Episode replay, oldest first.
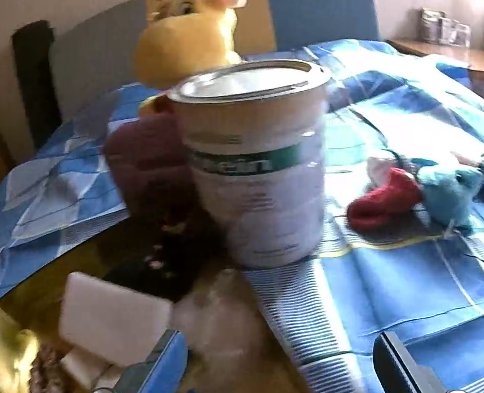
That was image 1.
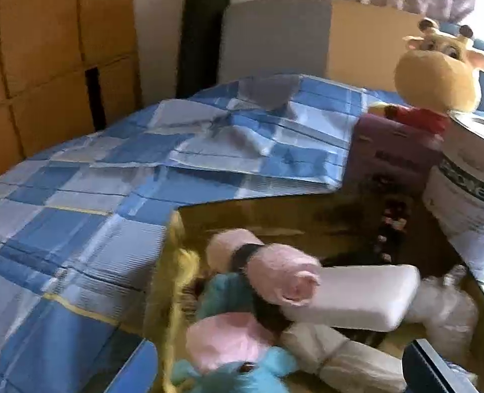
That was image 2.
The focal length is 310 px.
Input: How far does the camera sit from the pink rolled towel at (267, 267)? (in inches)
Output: That's 8.6 in.
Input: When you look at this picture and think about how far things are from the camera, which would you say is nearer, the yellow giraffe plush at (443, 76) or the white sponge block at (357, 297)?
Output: That's the white sponge block.
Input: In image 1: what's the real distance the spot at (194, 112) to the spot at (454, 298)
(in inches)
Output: It comes to 10.3 in.
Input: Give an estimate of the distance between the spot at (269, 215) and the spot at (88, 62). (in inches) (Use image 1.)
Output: Estimated: 37.1 in.
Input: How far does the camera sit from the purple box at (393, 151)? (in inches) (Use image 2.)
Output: Estimated at 12.8 in.
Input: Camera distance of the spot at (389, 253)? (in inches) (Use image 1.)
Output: I'd say 10.5 in.
